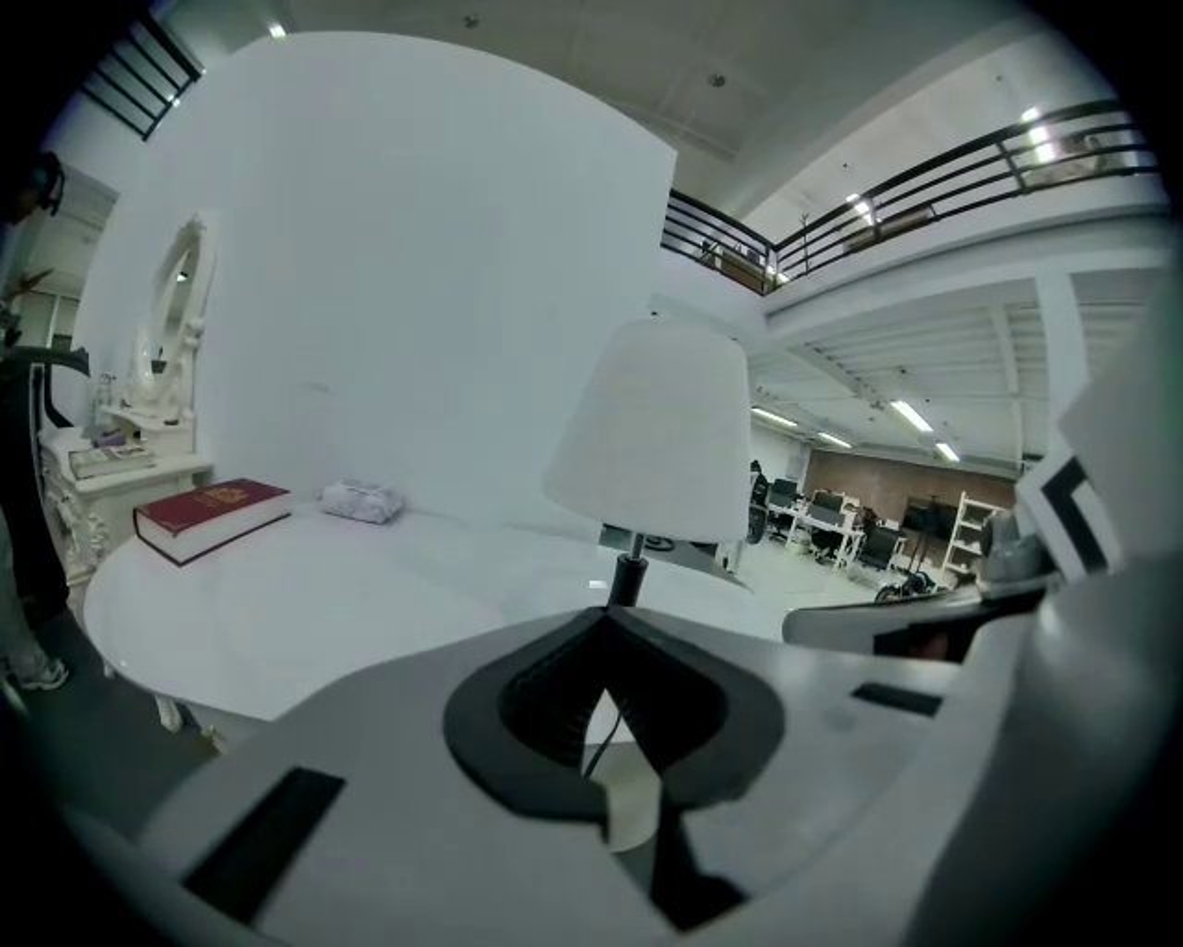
Q: is the shade at (651, 437) thinner than 340 mm across
True or false?
A: true
Q: Find the distance between the shade at (651, 437) and the camera. Measure in mm. Reply in plain English.
A: Roughly 204 mm.
